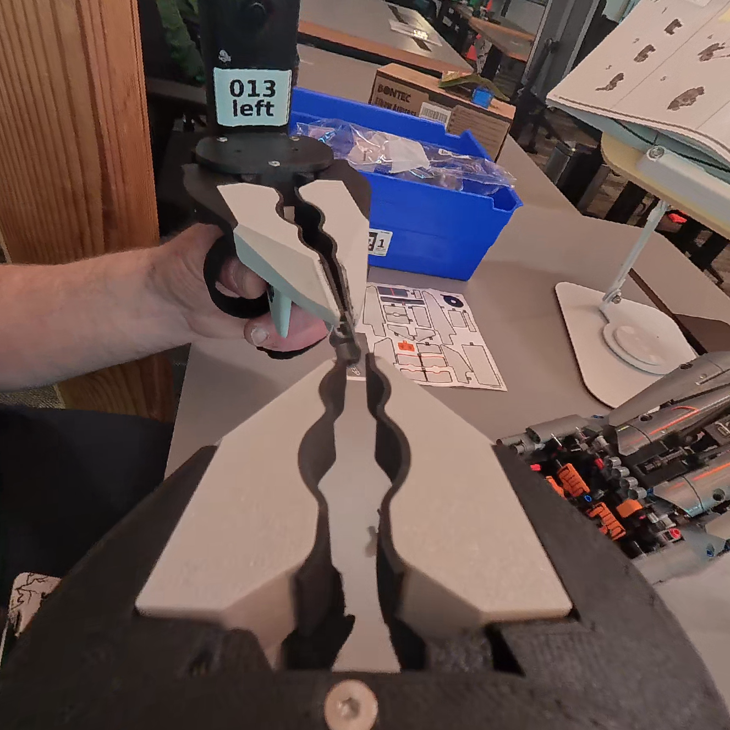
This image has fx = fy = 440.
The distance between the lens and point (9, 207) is 59.7 cm.
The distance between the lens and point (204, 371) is 34.4 cm.
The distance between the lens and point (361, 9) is 208.7 cm.
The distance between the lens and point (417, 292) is 50.2 cm.
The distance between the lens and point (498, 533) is 7.3 cm.
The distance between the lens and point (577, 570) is 6.8 cm.
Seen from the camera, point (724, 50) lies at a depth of 43.2 cm.
